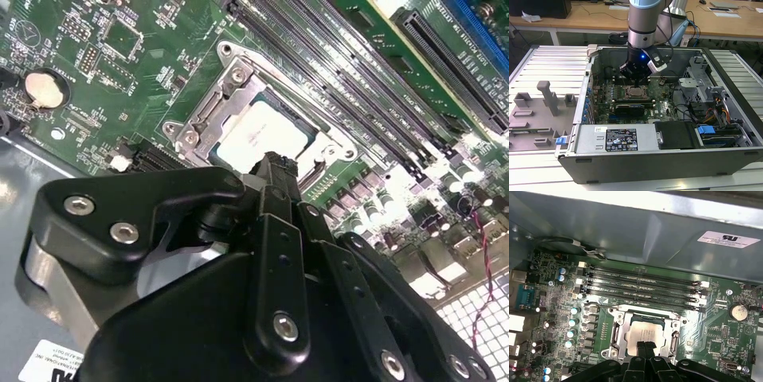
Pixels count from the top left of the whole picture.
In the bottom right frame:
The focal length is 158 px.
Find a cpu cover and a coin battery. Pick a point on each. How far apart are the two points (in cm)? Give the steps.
Cpu cover: pixel (616, 330), depth ≈ 19.5 cm
Coin battery: pixel (738, 312), depth ≈ 19.5 cm
Offset in the image plane ≈ 15.4 cm
Depth offset = 19.5 - 19.5 = 0.0 cm
Total distance = √(offset in the image plane² + depth offset²) = √(15.4² + 0.0²) = 15.4 cm
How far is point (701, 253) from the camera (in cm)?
12.6
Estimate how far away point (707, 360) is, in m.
0.20
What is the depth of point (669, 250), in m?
0.13
